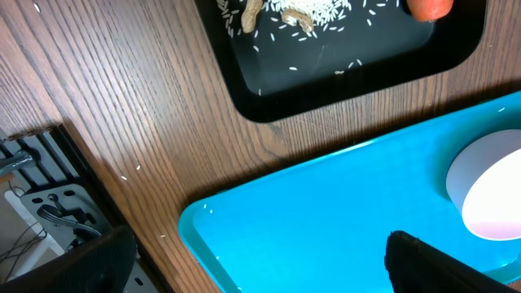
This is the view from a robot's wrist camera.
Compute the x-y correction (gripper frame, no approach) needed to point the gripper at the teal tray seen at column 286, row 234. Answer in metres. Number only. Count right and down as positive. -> (0.032, 0.172)
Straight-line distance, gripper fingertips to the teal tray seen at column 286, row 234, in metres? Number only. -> 0.249
